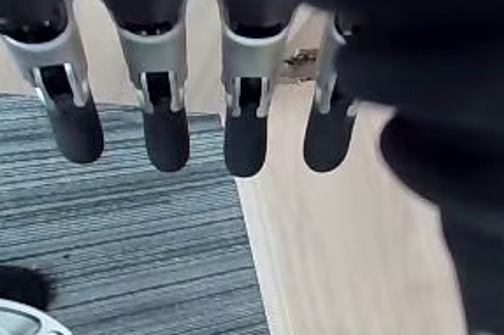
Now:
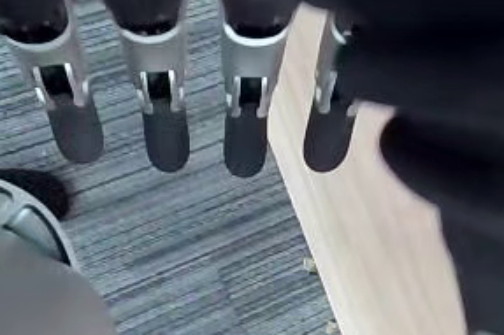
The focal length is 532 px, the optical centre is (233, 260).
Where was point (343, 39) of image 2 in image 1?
on the gripper
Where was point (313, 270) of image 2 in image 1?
out of view
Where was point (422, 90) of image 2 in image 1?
on the gripper
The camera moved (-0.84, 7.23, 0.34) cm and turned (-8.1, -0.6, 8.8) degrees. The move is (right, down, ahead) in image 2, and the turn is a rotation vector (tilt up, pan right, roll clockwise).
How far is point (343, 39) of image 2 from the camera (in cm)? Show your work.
Match in image 1: it moves with the camera, so can't triangulate
Depth: about 5.5 cm
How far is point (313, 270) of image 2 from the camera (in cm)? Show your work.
Match in image 1: out of view, so can't triangulate
Depth: about 65.5 cm
